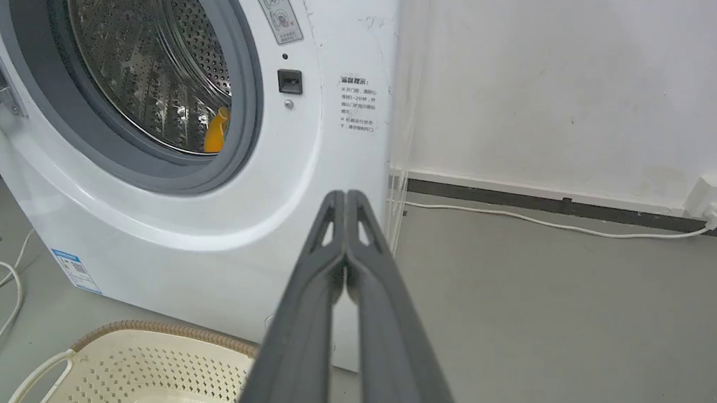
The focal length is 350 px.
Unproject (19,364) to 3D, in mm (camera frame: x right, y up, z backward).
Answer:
(-602, -294, -561)

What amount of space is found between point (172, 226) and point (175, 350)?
17.9cm

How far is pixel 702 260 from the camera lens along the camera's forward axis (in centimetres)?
78.4

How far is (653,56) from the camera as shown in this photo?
65.6 cm

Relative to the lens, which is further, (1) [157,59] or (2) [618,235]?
(2) [618,235]

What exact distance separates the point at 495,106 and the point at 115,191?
29.70 inches

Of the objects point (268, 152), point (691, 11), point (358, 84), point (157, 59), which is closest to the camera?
point (358, 84)

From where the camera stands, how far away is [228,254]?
1.471 feet

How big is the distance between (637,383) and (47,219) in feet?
3.31

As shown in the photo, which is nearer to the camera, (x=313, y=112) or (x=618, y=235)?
(x=313, y=112)

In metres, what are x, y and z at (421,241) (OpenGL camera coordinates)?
(0.146, -0.092, -0.821)

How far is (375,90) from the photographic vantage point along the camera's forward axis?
0.27 m

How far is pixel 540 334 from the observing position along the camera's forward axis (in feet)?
2.13

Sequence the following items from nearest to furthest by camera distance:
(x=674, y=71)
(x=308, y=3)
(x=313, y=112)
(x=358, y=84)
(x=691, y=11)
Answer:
1. (x=308, y=3)
2. (x=358, y=84)
3. (x=313, y=112)
4. (x=691, y=11)
5. (x=674, y=71)

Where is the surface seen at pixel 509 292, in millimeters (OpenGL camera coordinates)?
(301, -183, -715)

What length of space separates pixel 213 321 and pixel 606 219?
2.990 ft

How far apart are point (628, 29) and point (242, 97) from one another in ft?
2.41

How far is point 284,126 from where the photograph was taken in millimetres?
334

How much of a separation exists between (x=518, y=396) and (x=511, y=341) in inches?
3.67

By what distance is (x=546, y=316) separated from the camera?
0.68 m

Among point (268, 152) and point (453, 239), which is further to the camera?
point (453, 239)

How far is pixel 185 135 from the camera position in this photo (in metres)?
0.55

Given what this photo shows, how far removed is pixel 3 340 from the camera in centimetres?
59.1
